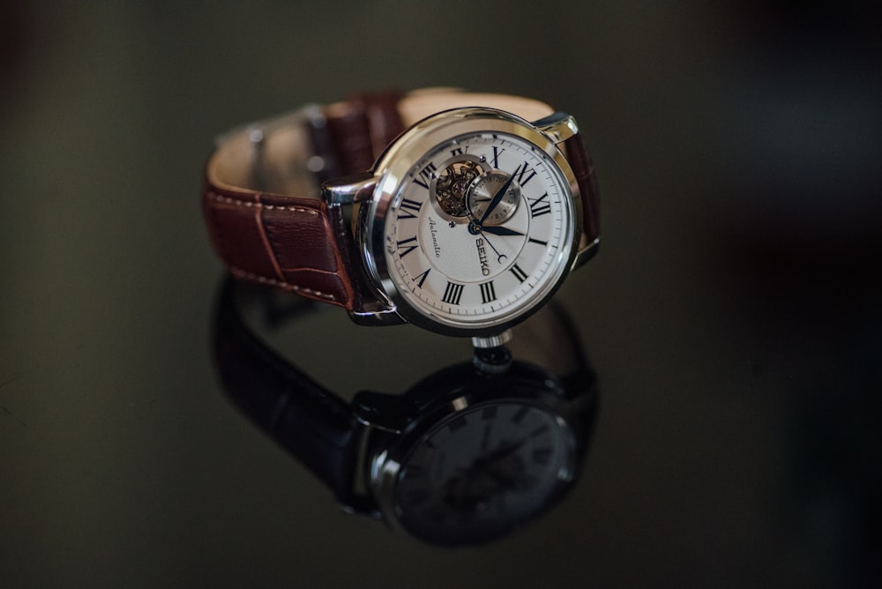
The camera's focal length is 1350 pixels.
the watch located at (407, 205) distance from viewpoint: 22.3 centimeters.
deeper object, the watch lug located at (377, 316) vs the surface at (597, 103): The surface at (597, 103).
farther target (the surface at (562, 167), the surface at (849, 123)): The surface at (849, 123).
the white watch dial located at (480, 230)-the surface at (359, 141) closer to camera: The white watch dial located at (480, 230).
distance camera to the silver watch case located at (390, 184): 21.9 centimeters.
